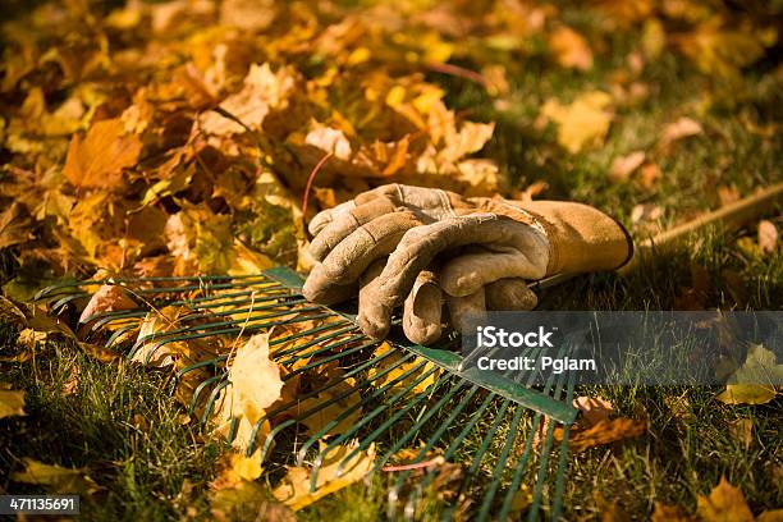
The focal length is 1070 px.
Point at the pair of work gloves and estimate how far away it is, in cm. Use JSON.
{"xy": [449, 253], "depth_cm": 82.6}
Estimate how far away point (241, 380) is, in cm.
77.3
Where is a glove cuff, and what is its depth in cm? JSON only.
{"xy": [580, 237], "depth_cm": 87.5}
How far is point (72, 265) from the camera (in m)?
0.948
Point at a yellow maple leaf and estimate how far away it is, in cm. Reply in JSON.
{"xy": [248, 392], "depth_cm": 76.5}
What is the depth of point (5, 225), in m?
0.951
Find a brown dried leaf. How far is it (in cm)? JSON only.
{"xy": [55, 477], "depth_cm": 71.6}
